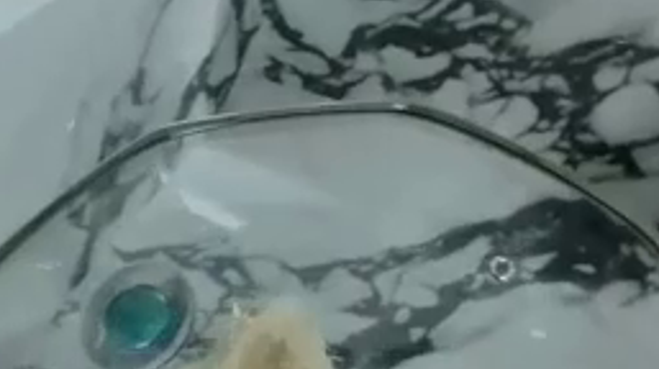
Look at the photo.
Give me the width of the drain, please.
Best guess: 2.4 inches.
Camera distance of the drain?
It's roughly 7.2 inches from the lens.
